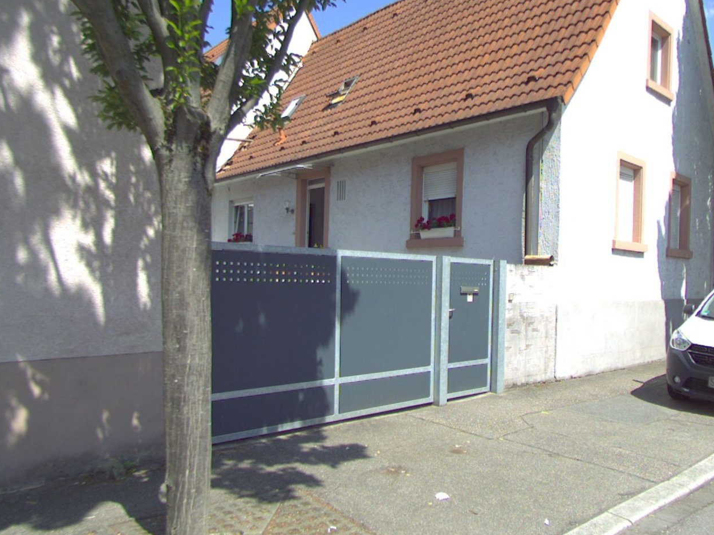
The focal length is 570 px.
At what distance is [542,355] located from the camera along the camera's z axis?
801cm

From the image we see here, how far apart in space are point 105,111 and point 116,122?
0.20ft

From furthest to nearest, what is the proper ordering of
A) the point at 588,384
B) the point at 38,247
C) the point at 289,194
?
the point at 289,194 > the point at 588,384 > the point at 38,247

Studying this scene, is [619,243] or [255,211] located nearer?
[619,243]

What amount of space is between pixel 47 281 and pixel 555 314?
6.67 meters

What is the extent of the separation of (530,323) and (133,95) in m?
6.54

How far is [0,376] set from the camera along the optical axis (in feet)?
11.9

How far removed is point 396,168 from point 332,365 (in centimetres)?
605

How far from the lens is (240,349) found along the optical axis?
496 cm

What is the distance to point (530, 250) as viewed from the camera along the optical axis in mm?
8551

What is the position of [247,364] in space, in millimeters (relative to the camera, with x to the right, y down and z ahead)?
(-968, 832, 4982)

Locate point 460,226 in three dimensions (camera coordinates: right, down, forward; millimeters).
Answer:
(1771, -673, 9705)

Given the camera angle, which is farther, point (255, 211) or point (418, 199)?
point (255, 211)

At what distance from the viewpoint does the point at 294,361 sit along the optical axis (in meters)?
5.37

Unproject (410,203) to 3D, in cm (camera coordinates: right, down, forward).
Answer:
(100, -115, 1063)

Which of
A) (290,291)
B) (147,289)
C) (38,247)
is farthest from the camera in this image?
(290,291)

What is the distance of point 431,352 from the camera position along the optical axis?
6.64m

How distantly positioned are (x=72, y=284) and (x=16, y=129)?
3.33 ft

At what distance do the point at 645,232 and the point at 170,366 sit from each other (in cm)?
890

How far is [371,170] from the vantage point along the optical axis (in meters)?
11.4

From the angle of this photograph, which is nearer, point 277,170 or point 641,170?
point 641,170

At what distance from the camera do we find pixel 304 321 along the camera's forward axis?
5398mm

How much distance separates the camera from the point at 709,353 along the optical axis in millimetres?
6596
